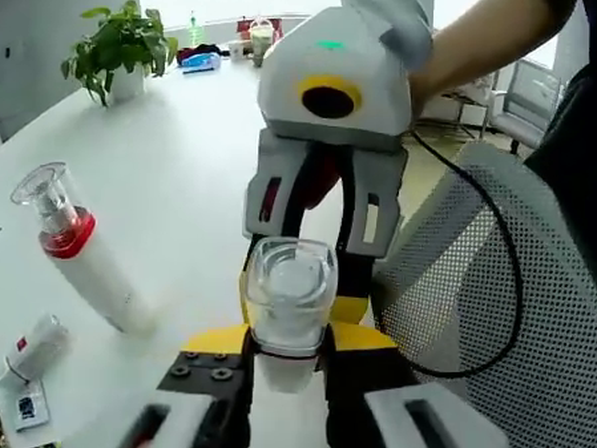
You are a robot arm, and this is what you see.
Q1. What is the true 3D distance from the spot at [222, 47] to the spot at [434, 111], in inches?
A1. Roughly 77.5 in.

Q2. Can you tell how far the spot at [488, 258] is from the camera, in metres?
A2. Maybe 0.180 m.

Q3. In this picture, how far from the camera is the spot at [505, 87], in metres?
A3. Roughly 1.700 m from the viewpoint.

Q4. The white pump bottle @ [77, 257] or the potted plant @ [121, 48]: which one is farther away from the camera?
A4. It would be the potted plant.

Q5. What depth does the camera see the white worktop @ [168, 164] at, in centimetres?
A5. Depth: 42.3 cm.

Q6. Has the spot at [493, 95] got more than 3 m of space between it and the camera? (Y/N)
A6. N

